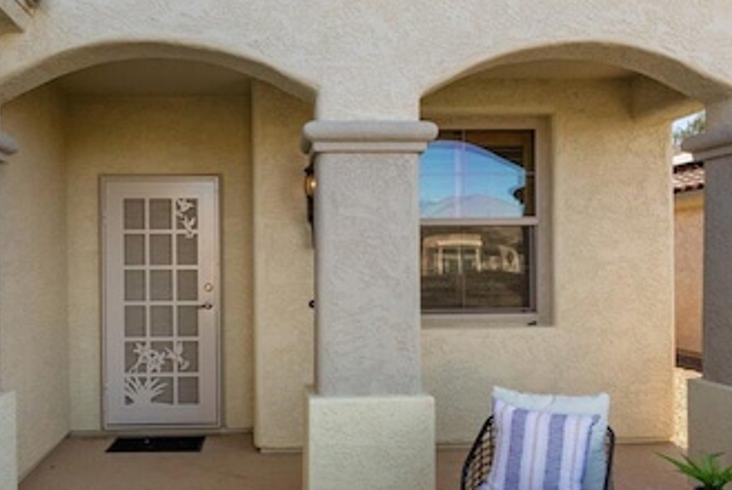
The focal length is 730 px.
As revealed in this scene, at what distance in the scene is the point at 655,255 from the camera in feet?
24.6

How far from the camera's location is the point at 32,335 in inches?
235

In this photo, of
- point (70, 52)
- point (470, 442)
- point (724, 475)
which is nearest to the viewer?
point (724, 475)

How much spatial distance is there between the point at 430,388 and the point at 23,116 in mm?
4437

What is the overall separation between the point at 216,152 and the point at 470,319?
3.11 meters

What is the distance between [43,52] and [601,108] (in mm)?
5234

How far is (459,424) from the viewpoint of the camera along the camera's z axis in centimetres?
711

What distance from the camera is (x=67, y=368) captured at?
7132mm

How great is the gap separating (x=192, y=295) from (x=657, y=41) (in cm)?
478

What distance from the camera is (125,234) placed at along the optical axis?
24.2 ft

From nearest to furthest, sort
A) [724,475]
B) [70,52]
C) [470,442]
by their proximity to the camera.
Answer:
[724,475], [70,52], [470,442]

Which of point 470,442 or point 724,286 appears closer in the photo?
point 724,286

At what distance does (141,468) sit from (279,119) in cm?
346

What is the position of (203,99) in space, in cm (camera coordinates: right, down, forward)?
(-172, -151, 750)

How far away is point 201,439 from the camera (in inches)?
281

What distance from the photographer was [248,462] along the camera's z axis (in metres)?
6.41

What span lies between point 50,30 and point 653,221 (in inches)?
228

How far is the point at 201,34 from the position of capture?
4.64 metres

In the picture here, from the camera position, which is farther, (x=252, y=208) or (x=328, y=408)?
(x=252, y=208)

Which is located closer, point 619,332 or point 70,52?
point 70,52

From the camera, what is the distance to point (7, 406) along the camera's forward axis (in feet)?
15.4

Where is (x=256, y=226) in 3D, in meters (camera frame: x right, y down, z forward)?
(-1.06, -0.17, 6.86)

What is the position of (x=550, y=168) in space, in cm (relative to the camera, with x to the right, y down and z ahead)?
(179, -75, 747)
